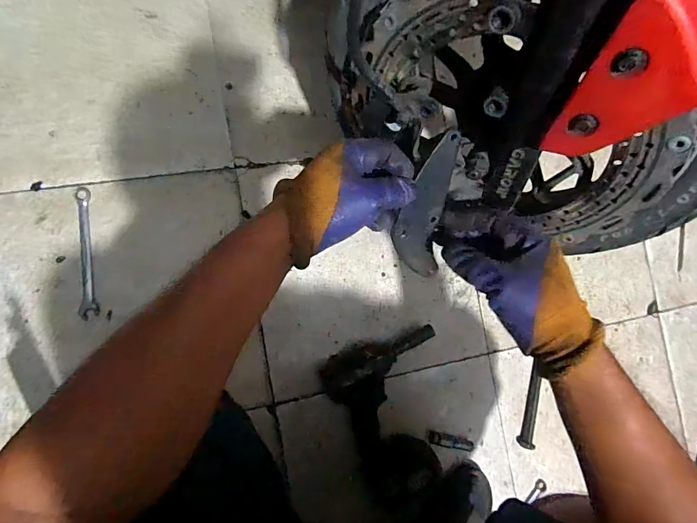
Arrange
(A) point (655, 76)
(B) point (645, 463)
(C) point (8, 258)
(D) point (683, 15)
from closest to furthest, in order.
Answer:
1. (D) point (683, 15)
2. (A) point (655, 76)
3. (B) point (645, 463)
4. (C) point (8, 258)

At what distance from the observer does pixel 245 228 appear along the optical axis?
0.288 meters

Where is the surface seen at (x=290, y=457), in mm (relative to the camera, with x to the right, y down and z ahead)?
(-94, 317, 626)

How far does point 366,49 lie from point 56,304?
1.877 feet

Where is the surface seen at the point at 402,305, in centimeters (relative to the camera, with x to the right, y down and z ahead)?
(9.7, 8.0, 70.3)

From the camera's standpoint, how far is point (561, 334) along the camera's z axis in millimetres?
300

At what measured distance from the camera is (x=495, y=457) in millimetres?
717

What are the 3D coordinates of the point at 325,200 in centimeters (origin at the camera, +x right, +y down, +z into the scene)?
(-1.8, -4.6, 29.5)

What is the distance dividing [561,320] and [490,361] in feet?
1.517

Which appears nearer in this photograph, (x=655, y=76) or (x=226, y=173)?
(x=655, y=76)

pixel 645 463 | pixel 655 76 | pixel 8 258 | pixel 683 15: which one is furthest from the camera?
pixel 8 258

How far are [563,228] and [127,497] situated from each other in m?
0.454

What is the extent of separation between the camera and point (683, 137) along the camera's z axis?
0.993 feet

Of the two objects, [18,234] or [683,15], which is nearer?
[683,15]

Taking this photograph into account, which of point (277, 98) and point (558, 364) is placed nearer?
point (558, 364)

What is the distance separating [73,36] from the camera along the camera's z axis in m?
0.608

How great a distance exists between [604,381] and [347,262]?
452 mm

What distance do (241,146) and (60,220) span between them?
0.302 m

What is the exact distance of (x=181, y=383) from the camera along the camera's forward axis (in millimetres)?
269

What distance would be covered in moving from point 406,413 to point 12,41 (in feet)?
2.847

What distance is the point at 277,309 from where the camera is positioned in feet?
2.148

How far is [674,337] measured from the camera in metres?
0.823

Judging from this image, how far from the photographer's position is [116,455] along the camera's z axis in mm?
233
